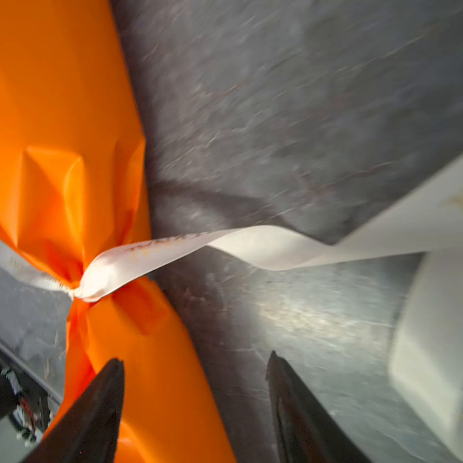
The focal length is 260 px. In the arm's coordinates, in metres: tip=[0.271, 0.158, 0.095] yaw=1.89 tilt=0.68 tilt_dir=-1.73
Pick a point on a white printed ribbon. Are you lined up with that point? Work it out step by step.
White printed ribbon: at (96, 277)
Going straight down, the gripper lands at: (270, 291)
Gap right in the image ≈ -0.088 m
Gap up in the image ≈ 0.008 m
Image right, in the arm's axes = (cos(yaw), sin(yaw)) = (cos(1.89), sin(1.89)) = (-0.314, 0.949)
Image up, in the arm's axes = (-sin(yaw), cos(yaw)) = (-0.949, -0.314)
Move = gap right · image right + gap up · image up = -0.088 · (-0.314, 0.949) + 0.008 · (-0.949, -0.314) = (0.020, -0.086) m
New position = tip + move = (0.271, 0.158) + (0.020, -0.086) = (0.291, 0.072) m
Length of the move = √(0.020² + (-0.086)²) = 0.088 m
Lined up (within 0.02 m)? 0.088 ≥ 0.02, so no
